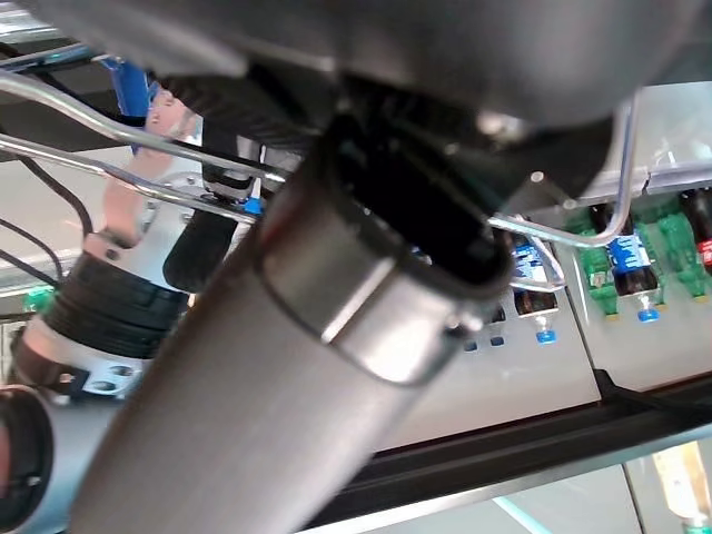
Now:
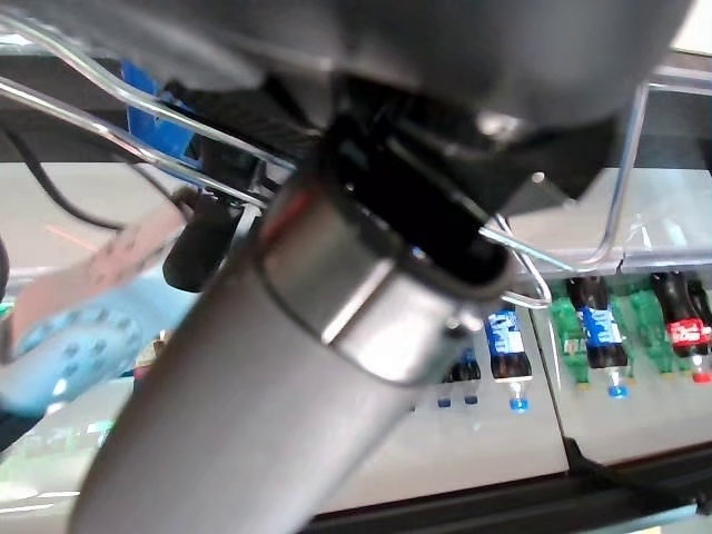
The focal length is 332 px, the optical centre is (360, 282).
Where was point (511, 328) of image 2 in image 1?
[533, 263]
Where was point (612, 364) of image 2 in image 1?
[641, 288]
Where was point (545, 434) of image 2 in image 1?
[575, 367]
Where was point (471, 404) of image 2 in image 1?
[497, 345]
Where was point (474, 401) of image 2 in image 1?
[500, 342]
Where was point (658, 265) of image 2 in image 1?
[686, 182]
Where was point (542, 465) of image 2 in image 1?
[574, 396]
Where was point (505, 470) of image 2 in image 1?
[537, 404]
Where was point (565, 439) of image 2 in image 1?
[596, 371]
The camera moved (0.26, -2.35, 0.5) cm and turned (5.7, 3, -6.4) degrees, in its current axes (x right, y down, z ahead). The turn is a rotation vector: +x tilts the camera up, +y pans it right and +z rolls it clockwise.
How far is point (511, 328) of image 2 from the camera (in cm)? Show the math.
Match in image 1: (533, 263)
Lens distortion: small
With the camera's turn undone = (533, 263) rotated by (-5.7, -3, 6.4) degrees = (511, 314)
Disparity in y = 314 − 328 = -14 px
Pixels from centre = 314 − 282 = 32 px
Depth = (focal length × move down − pixels from centre × move ahead) / disparity = (332 × (-2.35) − 32 × 0.5) / (-14) = (-780.2 − 16) / (-14) = -796.2 / (-14) = 56.9 cm
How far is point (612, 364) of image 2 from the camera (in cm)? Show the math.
Match in image 1: (641, 288)
Lens distortion: small
With the camera's turn undone = (641, 288) rotated by (-5.7, -3, 6.4) degrees = (611, 350)
Disparity in y = 350 − 364 = -14 px
Pixels from centre = 350 − 282 = 68 px
Depth = (focal length × move down − pixels from centre × move ahead) / disparity = (332 × (-2.35) − 68 × 0.5) / (-14) = (-780.2 − 34) / (-14) = -814.2 / (-14) = 58.2 cm
